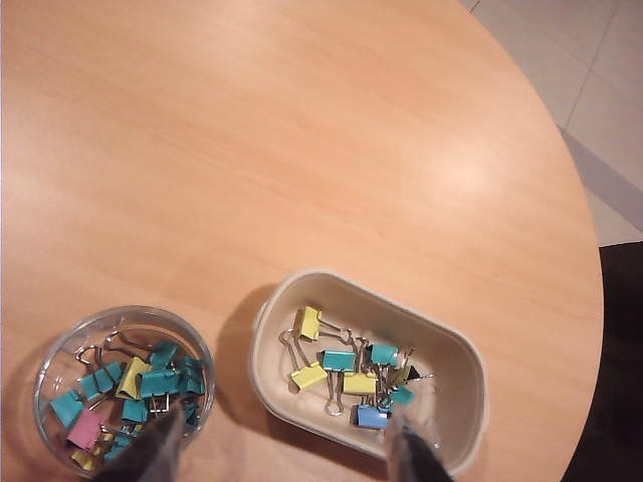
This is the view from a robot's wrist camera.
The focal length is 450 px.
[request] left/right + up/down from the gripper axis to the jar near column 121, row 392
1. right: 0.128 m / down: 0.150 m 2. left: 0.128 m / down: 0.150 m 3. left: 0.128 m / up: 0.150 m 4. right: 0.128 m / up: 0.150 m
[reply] 2. left: 0.128 m / down: 0.150 m
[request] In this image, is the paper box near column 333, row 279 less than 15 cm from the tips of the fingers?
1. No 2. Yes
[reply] 1. No
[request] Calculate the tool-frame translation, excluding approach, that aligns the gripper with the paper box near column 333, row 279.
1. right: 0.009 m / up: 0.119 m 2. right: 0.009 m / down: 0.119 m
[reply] 2. right: 0.009 m / down: 0.119 m
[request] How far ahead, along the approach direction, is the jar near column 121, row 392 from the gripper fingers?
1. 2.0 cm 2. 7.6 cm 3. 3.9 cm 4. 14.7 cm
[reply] 4. 14.7 cm
